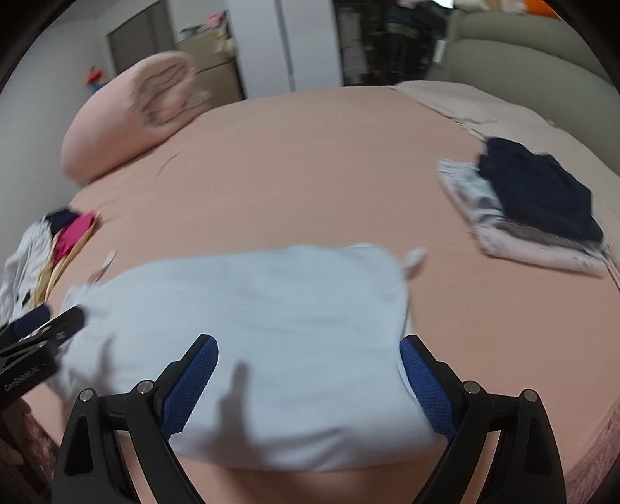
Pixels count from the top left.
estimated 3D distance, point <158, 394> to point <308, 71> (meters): 1.92
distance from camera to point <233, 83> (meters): 1.35
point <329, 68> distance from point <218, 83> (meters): 0.85
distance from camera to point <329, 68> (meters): 1.27
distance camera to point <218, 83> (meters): 1.32
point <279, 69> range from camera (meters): 1.27
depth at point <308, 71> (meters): 1.29
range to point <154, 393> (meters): 0.06
